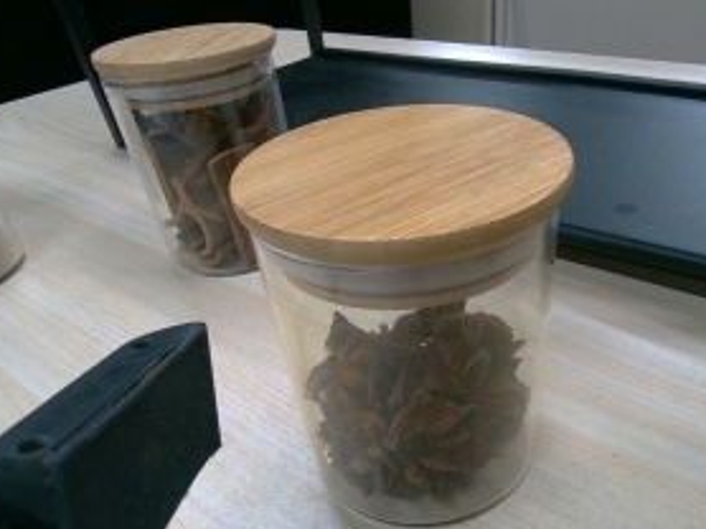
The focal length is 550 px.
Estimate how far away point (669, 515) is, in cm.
13.8
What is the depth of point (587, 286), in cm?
21.3
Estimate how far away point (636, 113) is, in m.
0.325
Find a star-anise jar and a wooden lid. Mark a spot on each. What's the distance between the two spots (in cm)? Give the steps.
Star-anise jar: at (397, 197), depth ≈ 9.7 cm
Wooden lid: at (189, 52), depth ≈ 19.3 cm
Offset across the image ≈ 10.4 cm
Depth offset = 19.3 - 9.7 = 9.6 cm
Total distance = √(offset across the image² + depth offset²) = √(10.4² + 9.6²) = 14.2 cm
